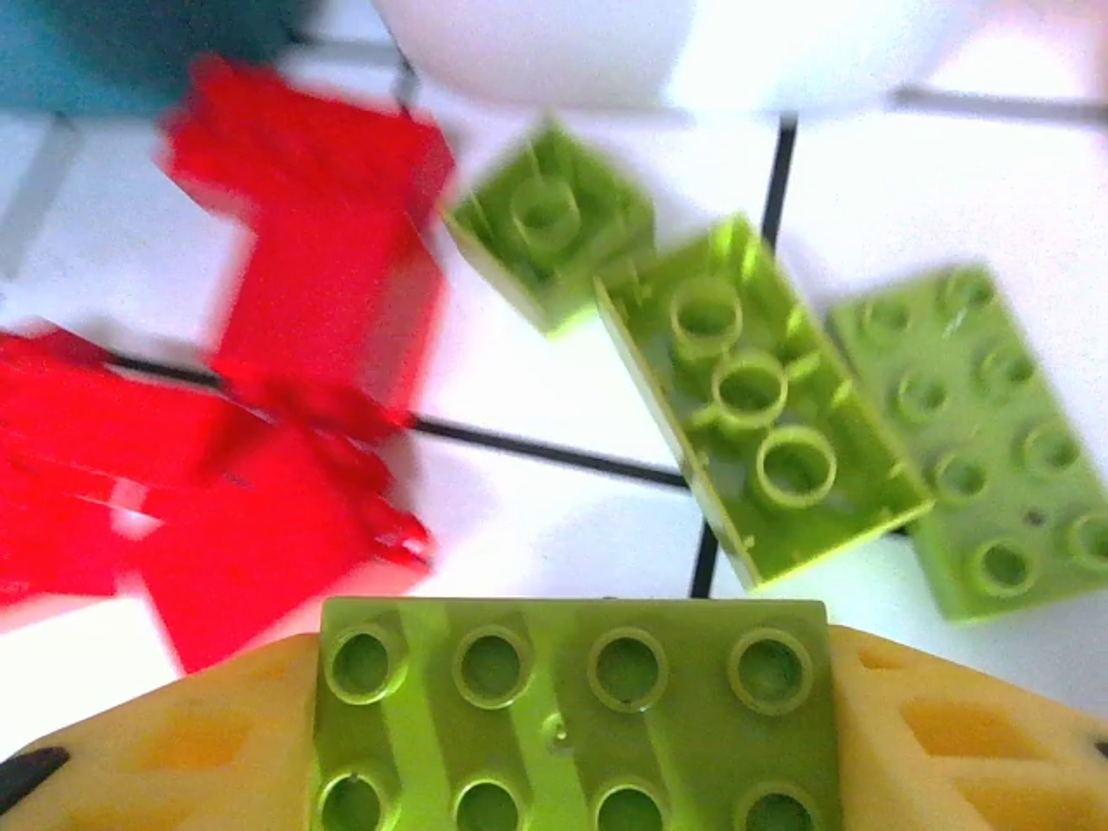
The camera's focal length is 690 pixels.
[request] Is the lime-green brick at 793,468 small enough across to fit between gripper fingers set to 8 cm?
[reply] Yes
[request] Compared to the green brick at 1013,537, is the lime-green brick at 793,468 more to the left or to the right in this photo?
[reply] Left
